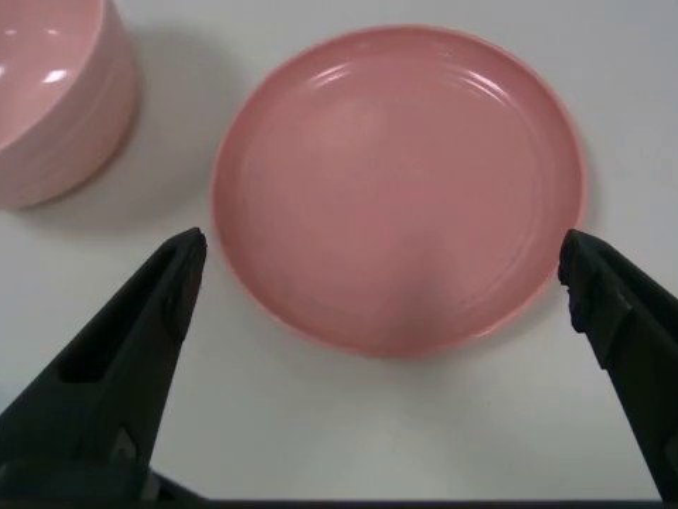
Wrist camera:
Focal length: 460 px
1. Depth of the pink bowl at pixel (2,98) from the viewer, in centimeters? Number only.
28.3
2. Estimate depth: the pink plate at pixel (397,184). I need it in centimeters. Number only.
23.1
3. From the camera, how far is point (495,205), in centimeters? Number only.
21.7
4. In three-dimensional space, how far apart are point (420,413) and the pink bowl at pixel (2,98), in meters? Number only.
0.302
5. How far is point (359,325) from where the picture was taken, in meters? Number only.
0.206
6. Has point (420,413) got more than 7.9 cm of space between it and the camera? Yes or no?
yes
